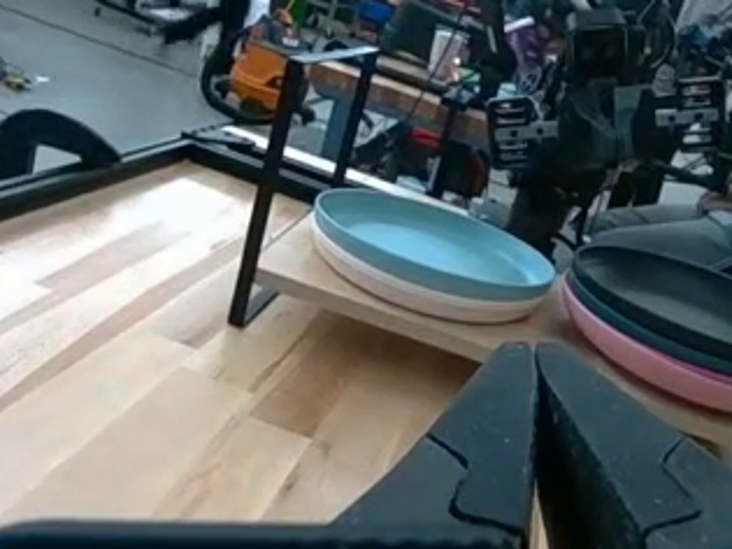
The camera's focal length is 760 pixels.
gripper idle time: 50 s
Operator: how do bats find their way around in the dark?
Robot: Most bats use echolocation, making calls and listening for the echoes.
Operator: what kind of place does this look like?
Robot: a cluttered workshop or robotics lab
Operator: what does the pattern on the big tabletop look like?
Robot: It has wood grain in planks of lighter and darker tan.
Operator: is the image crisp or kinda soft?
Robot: It's fairly soft and blurry, especially in the background.
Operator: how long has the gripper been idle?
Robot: 50 s
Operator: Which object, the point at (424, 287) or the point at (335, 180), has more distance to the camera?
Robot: The point at (335, 180)
